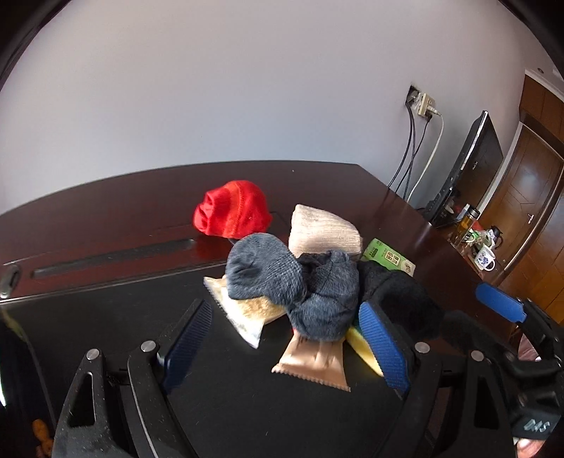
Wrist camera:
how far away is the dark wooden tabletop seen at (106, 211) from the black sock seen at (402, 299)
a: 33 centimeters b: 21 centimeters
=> a
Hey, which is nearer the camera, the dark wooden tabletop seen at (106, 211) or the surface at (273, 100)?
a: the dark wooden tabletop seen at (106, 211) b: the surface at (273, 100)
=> a
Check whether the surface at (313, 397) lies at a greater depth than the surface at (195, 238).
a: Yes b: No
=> b
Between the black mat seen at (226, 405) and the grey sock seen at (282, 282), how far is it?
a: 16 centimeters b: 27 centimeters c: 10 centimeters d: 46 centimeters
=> c
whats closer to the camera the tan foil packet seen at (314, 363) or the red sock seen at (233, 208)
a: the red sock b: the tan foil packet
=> b
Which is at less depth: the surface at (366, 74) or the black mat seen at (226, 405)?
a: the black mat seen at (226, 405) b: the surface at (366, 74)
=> a
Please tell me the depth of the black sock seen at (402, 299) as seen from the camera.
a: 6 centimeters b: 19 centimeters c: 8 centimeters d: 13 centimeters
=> d
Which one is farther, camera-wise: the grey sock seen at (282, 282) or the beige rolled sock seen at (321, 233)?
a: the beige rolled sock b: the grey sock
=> a
